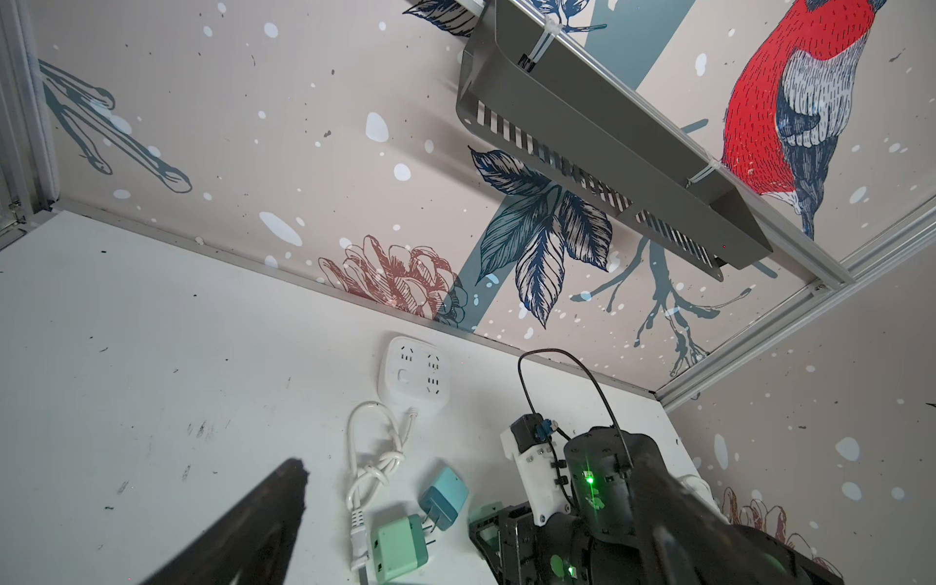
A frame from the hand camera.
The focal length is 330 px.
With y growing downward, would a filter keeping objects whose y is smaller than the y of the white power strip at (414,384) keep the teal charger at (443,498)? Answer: no
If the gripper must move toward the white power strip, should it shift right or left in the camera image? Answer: left
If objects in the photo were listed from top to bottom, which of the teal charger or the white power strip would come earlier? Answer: the white power strip
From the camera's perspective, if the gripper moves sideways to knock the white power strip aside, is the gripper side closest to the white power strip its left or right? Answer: left
